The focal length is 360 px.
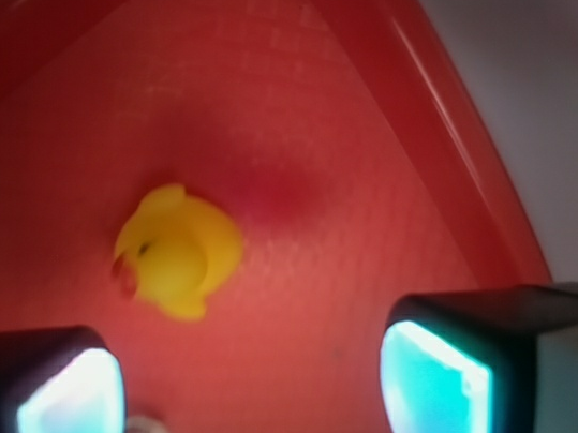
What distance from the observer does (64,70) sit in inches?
3.79

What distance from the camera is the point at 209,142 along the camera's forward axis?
4.38 inches

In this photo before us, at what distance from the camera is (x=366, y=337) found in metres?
0.139

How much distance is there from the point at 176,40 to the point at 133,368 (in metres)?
0.110

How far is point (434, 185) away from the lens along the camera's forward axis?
13.2 centimetres

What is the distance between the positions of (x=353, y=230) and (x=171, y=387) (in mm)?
87

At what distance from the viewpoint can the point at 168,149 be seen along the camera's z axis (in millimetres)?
109

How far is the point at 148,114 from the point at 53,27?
0.118 feet

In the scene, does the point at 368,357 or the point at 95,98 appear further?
the point at 368,357

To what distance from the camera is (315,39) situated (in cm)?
11.3

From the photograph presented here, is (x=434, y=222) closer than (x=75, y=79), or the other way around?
(x=75, y=79)

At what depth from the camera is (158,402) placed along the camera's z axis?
0.124 meters

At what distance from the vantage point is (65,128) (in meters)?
0.100

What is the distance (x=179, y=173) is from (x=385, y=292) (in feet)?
0.287

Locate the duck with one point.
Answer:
(179, 252)

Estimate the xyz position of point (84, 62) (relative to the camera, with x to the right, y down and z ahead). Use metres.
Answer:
(-0.061, -0.046, 0.097)

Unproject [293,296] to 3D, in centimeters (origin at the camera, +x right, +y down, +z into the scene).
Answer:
(0.2, 2.9, 12.9)
